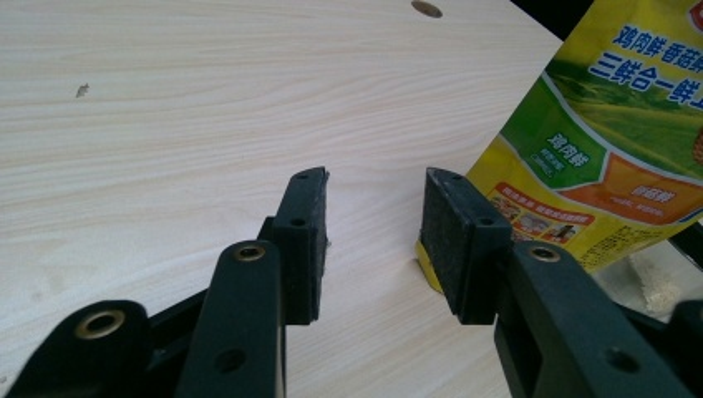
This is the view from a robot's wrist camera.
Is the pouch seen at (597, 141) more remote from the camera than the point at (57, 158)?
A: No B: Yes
A
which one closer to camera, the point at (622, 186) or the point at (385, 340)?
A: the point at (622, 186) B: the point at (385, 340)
A
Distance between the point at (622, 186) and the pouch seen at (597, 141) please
0.03 metres.
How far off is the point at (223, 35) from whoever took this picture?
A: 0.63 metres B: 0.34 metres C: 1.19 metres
B
